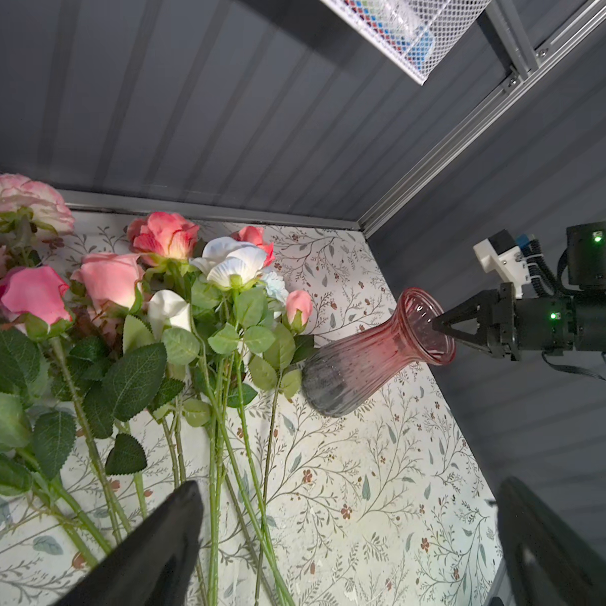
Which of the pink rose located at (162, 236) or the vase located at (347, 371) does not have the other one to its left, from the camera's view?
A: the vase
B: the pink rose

B

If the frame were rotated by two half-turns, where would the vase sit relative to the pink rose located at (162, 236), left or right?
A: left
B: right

B

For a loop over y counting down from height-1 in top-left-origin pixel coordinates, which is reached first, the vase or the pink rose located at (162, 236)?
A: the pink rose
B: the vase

B

